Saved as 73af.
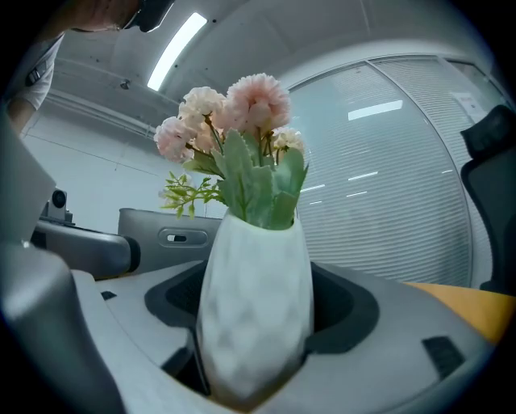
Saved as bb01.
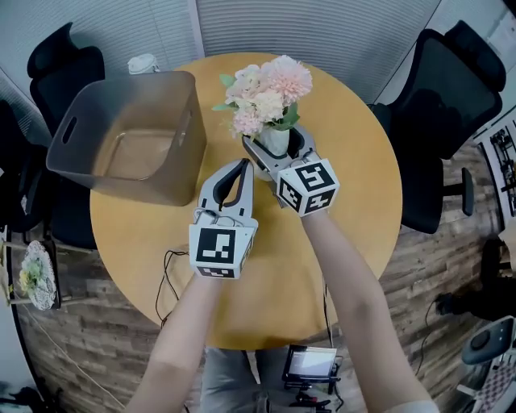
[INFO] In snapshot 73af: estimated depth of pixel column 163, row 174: 82.9 inches
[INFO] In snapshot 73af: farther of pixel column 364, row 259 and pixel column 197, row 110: pixel column 364, row 259
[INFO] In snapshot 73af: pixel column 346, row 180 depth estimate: 23.4 inches
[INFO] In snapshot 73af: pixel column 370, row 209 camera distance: 19.4 inches
